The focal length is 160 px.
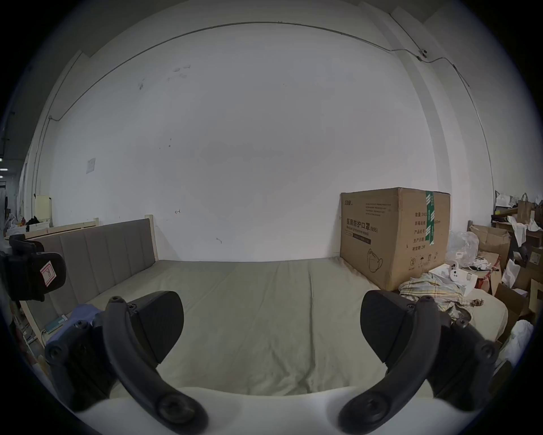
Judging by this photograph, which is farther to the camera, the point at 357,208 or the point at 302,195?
the point at 302,195

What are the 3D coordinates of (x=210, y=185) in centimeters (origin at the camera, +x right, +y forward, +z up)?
(-44.2, 110.3, 23.4)

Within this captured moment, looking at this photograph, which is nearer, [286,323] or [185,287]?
[286,323]

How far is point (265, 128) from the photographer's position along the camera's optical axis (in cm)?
107.9

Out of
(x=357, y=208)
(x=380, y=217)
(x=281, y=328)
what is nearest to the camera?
(x=281, y=328)

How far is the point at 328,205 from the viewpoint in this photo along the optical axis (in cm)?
115.0

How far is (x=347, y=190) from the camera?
112.6 cm

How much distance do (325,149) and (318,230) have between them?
0.612 meters

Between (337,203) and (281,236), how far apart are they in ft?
1.620

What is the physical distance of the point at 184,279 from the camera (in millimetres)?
812

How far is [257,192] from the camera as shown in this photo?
112.2 cm

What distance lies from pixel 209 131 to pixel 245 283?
1097 mm

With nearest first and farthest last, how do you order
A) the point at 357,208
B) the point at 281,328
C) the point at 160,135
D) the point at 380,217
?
the point at 281,328 → the point at 380,217 → the point at 357,208 → the point at 160,135

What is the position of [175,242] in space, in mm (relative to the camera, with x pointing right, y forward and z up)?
(-760, 1125, -197)

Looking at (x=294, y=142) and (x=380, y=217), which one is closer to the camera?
(x=380, y=217)

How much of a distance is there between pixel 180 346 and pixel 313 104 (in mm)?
1618

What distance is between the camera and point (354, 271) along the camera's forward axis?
865 millimetres

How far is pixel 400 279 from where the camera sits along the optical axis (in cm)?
57.7

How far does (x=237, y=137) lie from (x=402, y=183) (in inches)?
56.81

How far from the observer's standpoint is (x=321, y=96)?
1.055 metres

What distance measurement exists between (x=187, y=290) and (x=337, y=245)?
106.9cm

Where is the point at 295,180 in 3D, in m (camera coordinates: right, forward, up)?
(0.174, 1.125, 0.269)

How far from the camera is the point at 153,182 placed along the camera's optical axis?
42.35 inches
